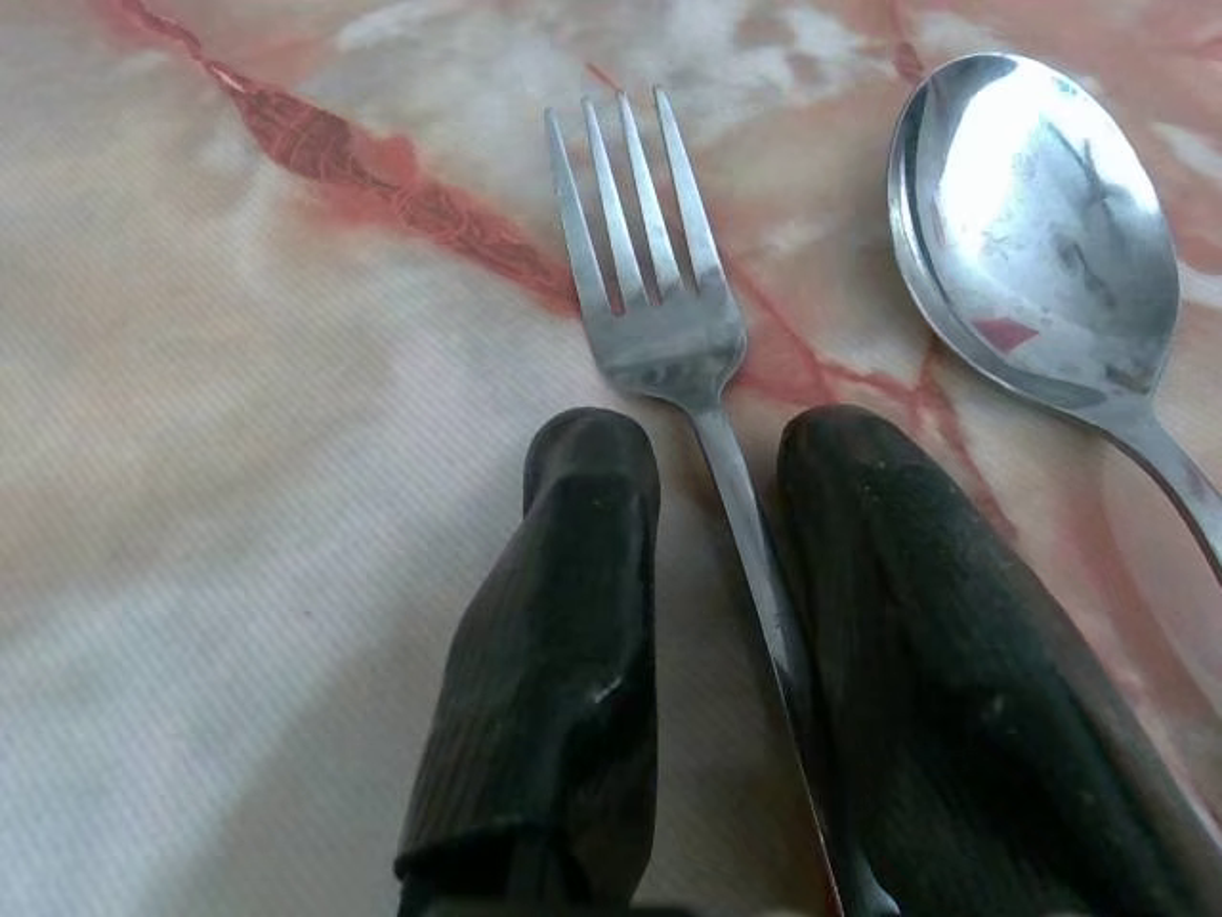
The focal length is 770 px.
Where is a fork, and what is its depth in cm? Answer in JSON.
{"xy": [650, 304], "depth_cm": 12.4}
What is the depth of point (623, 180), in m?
0.137
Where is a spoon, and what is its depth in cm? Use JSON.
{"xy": [1024, 237], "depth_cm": 11.8}
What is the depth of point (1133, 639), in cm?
9.6
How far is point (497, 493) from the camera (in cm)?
10.9
